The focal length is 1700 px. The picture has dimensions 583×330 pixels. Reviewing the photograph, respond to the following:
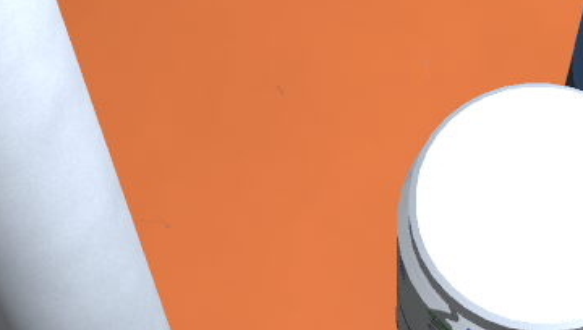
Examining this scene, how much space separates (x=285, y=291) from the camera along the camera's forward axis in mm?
623

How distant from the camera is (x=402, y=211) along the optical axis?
51.3 cm

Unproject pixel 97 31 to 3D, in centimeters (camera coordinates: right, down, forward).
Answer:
(-7.5, -5.2, 66.3)

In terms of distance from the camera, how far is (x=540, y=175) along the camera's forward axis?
0.495 meters

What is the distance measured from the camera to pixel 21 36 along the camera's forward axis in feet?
1.051

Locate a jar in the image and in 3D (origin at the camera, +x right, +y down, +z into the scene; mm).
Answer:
(528,251), at (68, 25, 487)

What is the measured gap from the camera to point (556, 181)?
1.621ft

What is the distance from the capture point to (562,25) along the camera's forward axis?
65.4cm

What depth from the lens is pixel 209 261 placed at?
0.629 meters

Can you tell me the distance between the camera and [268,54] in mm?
656
